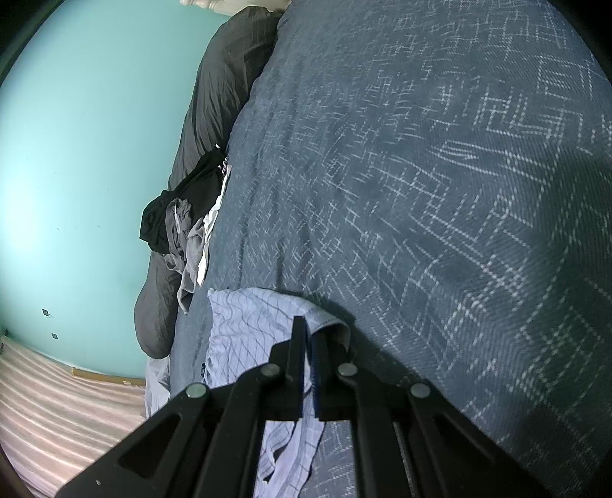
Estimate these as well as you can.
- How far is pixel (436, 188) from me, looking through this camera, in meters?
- 0.077 meters
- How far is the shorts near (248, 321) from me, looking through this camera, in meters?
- 0.206 meters
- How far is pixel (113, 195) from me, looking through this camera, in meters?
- 0.898 meters
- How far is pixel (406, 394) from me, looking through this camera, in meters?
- 0.064 meters
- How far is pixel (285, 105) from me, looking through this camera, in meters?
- 0.264 meters
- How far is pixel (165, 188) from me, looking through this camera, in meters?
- 0.994 meters
